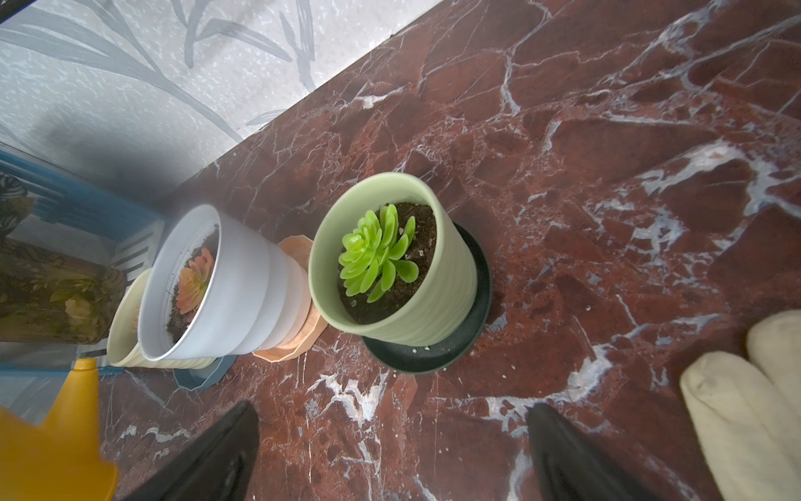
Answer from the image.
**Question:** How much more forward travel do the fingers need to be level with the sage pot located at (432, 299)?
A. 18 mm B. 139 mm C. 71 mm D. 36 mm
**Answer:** C.

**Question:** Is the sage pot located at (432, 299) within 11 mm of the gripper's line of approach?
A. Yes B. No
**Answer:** B.

